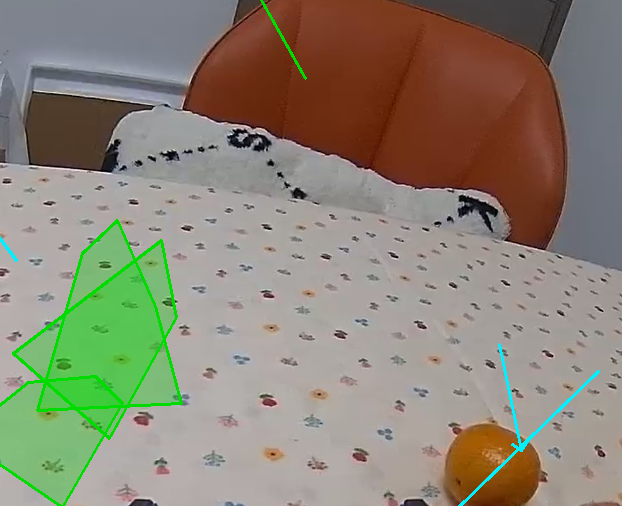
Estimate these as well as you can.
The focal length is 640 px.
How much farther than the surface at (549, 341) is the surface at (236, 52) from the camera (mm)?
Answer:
375 mm farther.
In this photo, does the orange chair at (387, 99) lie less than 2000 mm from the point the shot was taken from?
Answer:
Yes.
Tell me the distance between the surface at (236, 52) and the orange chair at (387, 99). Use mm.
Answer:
It comes to 202 mm.
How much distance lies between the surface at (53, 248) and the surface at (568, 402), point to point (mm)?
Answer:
Just about 296 mm.
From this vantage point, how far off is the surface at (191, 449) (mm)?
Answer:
The depth is 226 mm.
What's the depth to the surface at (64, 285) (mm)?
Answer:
Roughly 299 mm.
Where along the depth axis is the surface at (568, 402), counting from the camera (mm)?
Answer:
I'd say 326 mm.
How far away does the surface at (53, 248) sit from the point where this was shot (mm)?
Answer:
It's about 327 mm away.
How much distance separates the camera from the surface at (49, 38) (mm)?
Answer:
Roughly 1454 mm.
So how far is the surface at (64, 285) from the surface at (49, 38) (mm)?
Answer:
They're about 1392 mm apart.
